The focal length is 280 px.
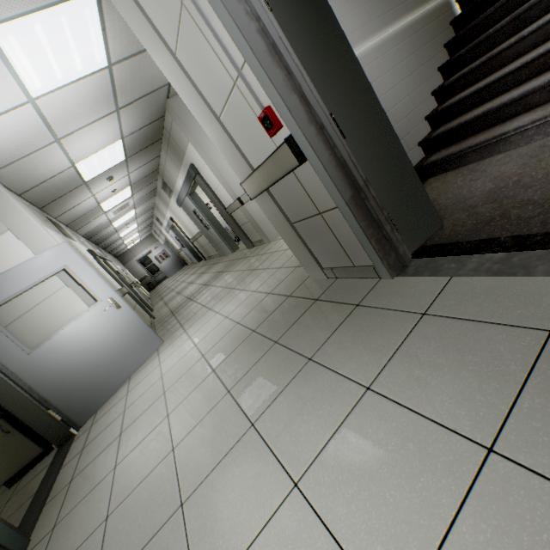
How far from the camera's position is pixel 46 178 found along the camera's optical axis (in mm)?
4707

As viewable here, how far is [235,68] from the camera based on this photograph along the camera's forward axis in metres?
1.63

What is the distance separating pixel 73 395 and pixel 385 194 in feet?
13.8

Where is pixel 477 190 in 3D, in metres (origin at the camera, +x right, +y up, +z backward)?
(1.59, 0.66, -2.16)

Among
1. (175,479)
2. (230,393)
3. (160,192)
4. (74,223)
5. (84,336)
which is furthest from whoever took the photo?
(160,192)

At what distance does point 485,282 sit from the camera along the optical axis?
1.35 meters

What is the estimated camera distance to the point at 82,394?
11.6ft

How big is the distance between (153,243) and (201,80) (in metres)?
21.0

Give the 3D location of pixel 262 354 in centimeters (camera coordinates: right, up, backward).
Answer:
(-10, -62, -215)

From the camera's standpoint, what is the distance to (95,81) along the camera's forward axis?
3.51 meters

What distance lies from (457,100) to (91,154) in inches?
223

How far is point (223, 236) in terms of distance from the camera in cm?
836

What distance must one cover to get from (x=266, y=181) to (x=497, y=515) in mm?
2074

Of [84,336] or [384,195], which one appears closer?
[384,195]

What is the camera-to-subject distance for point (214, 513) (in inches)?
48.8

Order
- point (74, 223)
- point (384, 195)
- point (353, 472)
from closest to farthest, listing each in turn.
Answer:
1. point (353, 472)
2. point (384, 195)
3. point (74, 223)

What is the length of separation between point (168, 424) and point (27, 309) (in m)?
3.20

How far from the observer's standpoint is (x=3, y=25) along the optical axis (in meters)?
2.29

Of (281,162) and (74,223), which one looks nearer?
(281,162)

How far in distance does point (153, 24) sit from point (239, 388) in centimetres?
265

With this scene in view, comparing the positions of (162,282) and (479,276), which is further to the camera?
(162,282)

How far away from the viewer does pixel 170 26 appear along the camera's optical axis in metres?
1.83

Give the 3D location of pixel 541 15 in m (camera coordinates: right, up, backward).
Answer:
(2.47, 2.40, -2.54)
